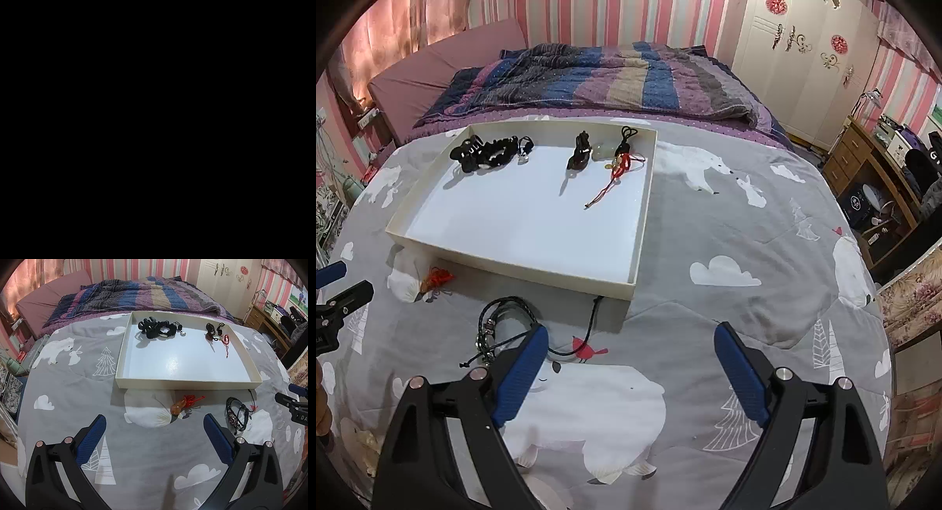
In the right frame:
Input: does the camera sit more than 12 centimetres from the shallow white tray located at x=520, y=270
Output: yes
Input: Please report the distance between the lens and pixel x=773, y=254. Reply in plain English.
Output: The z-distance from the camera to pixel x=773, y=254 is 25.1 centimetres.
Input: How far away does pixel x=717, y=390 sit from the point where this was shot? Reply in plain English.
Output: The photo places pixel x=717, y=390 at a depth of 17.5 centimetres.
